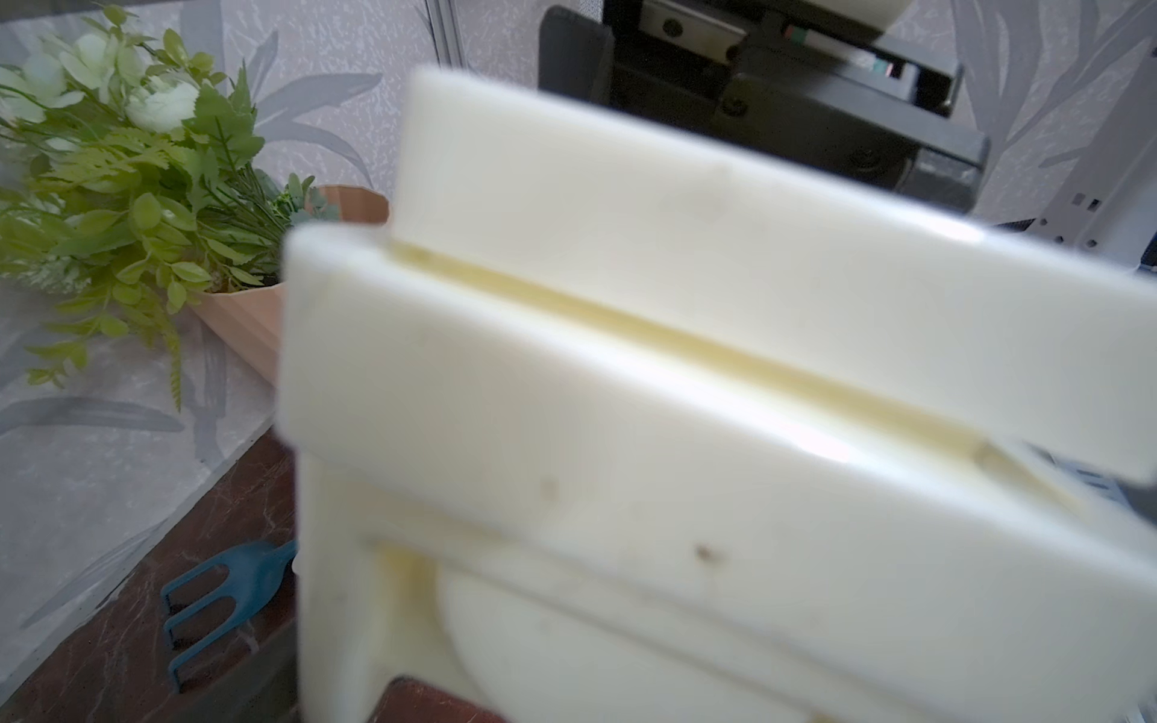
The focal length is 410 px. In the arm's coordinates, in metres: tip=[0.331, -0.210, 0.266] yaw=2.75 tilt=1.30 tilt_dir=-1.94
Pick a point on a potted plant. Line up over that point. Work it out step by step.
Potted plant: pixel (125, 187)
Spot straight below the gripper: (576, 588)
Gap right in the image ≈ -0.270 m
Gap up in the image ≈ 0.210 m
Image right, in the arm's axes = (cos(yaw), sin(yaw)) = (cos(2.75), sin(2.75)) = (-0.924, 0.382)
Image up, in the arm's axes = (-sin(yaw), cos(yaw)) = (-0.382, -0.924)
Move = gap right × image right + gap up × image up = -0.270 × (-0.924, 0.382) + 0.210 × (-0.382, -0.924) = (0.169, -0.297) m
New position = tip + move = (0.331, -0.210) + (0.169, -0.297) = (0.500, -0.507) m
Distance to move = √(0.169² + (-0.297)²) = 0.342 m
Lined up before moving (within 0.02 m)? 0.342 ≥ 0.02, so no
